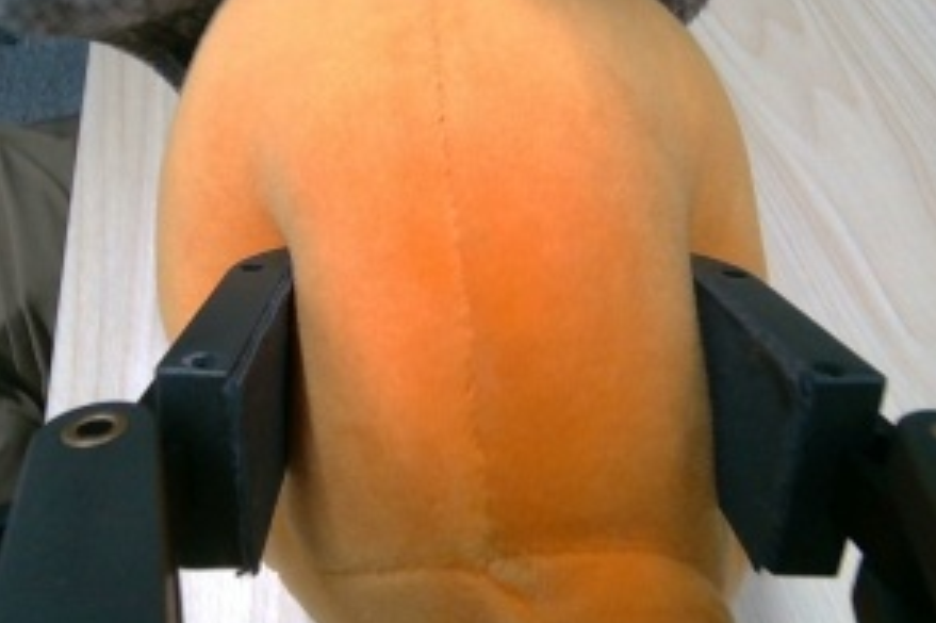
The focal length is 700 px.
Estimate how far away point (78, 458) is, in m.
0.060
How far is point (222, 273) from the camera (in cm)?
9.6
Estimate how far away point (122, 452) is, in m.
0.061
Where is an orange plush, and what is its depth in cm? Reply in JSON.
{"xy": [455, 123], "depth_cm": 8.0}
